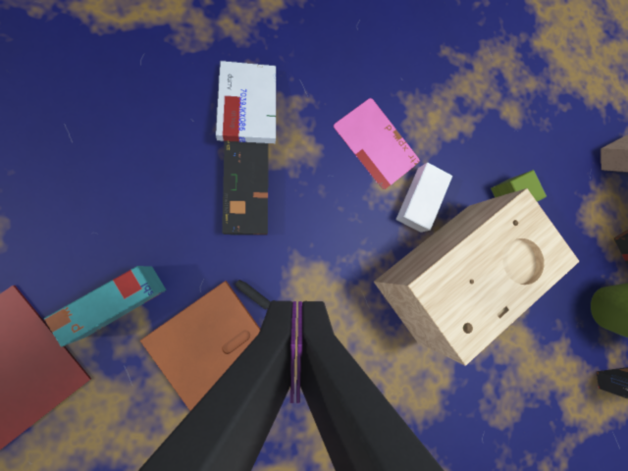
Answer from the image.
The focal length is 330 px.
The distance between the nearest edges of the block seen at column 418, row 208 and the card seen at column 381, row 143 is 0.004 metres.
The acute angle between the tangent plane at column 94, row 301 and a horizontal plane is 0 degrees.
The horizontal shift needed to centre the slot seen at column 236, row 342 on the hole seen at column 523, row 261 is 0.246 metres.
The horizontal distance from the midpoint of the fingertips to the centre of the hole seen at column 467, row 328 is 0.150 metres.
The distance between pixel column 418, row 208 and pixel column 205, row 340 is 0.235 metres.
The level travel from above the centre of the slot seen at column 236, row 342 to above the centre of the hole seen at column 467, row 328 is 0.183 metres.
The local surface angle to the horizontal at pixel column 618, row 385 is 90 degrees.
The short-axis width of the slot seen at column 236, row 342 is 0.009 metres.
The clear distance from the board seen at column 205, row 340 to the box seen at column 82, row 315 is 0.024 metres.
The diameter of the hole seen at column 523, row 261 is 0.038 metres.
